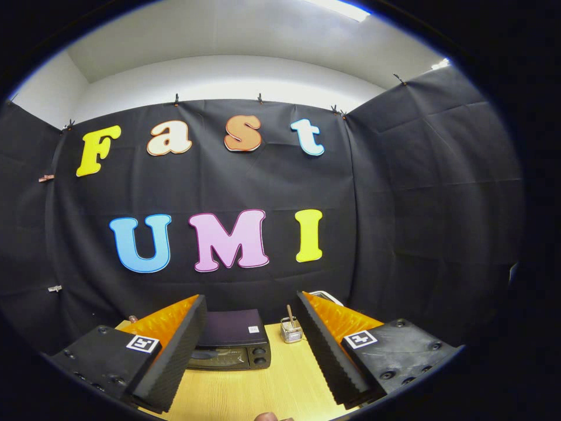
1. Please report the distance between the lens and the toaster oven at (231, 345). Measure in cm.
42cm
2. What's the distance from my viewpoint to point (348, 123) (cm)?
115cm
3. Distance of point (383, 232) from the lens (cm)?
100cm
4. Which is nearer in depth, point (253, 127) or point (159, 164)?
Point (159, 164)
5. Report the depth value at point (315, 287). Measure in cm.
96cm
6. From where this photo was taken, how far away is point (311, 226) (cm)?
97cm
